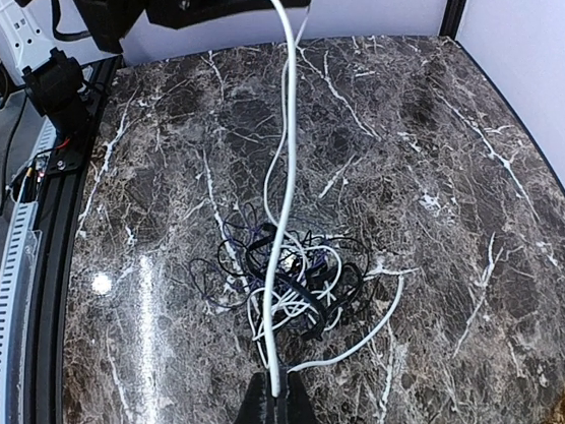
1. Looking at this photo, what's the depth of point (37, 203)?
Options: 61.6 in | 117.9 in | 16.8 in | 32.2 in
16.8 in
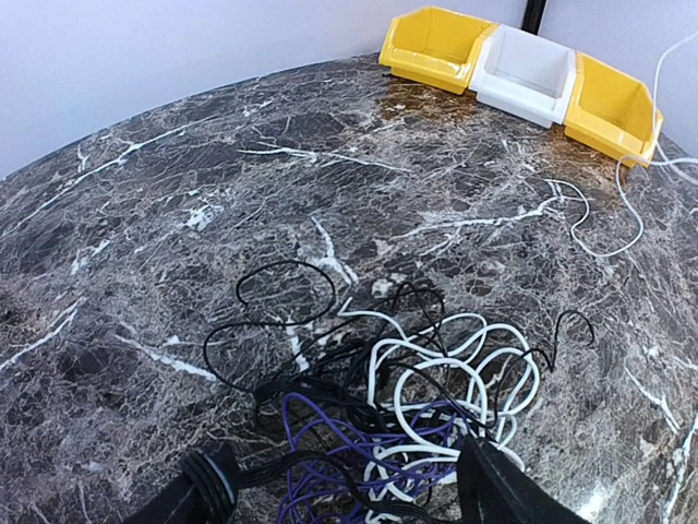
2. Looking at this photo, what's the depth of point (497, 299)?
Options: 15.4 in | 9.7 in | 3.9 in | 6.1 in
9.7 in
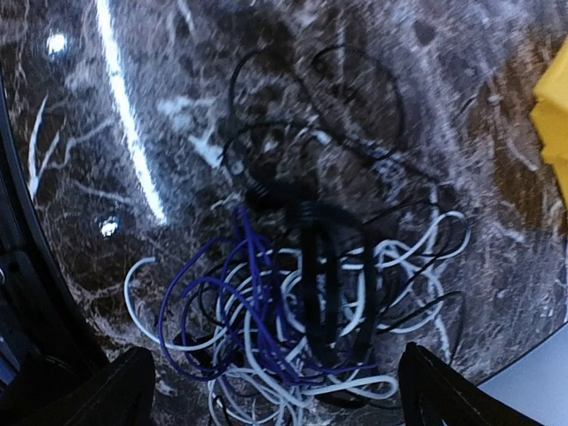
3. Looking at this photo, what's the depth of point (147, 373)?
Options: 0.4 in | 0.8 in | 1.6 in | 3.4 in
3.4 in
